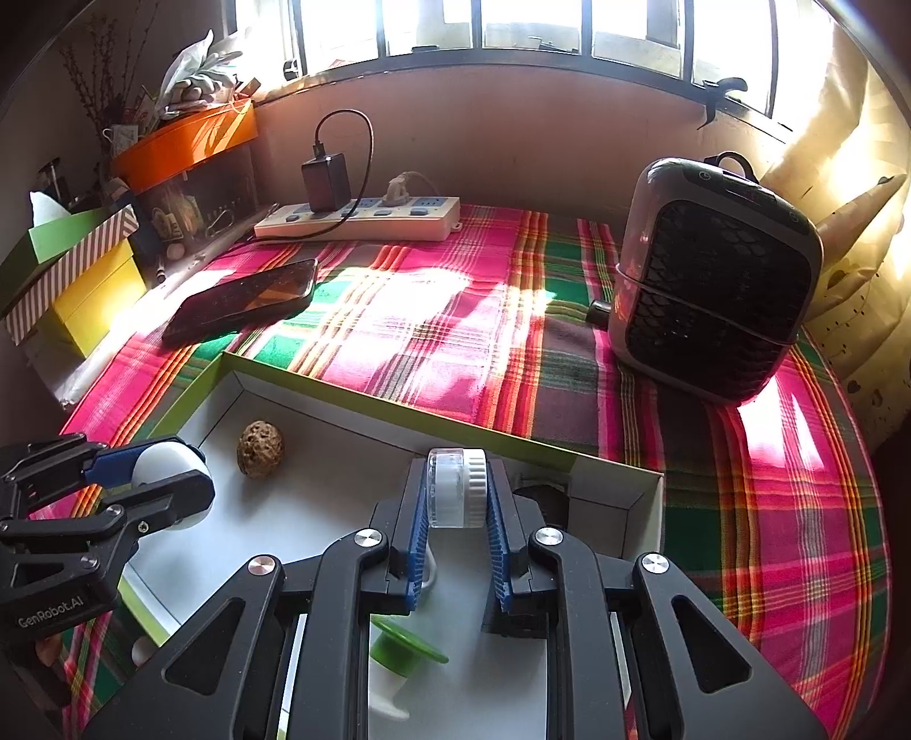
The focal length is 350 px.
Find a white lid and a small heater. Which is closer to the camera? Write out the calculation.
White lid: at (456, 493), depth ≈ 10.5 cm
Small heater: at (718, 285), depth ≈ 13.2 cm
Comparison: 10.5 < 13.2
Closer to the camera: white lid
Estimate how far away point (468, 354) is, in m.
0.218
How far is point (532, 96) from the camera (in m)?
0.323
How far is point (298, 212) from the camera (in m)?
0.376
